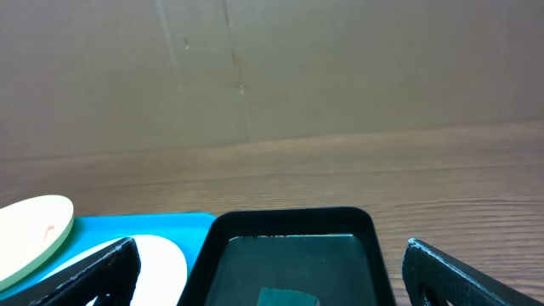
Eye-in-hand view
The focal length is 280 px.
Assume the black tray at (x=301, y=250) stays where it is. Does the gripper need to move right to align with it? -> yes
Hey, the place where the green sponge at (x=269, y=293) is: how would the black tray at (x=301, y=250) have to move to get there, in the camera's left/right, up/down and forward/back? -> 1.5 inches to the left / 0.5 inches down / 2.9 inches back
